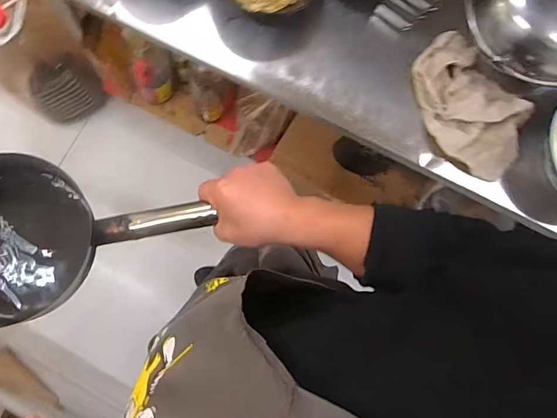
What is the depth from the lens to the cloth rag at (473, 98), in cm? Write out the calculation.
Edge pixels: (416, 58), (516, 157)
Physical span across the view ≈ 22.6 cm
Span in pixels = √((516 - 416)² + (157 - 58)²) = 141 px
Focal length ≈ 420 px
Distance from the camera = focal length × physical span / span in pixels = 420 × 22.6 / 141 = 67.3 cm
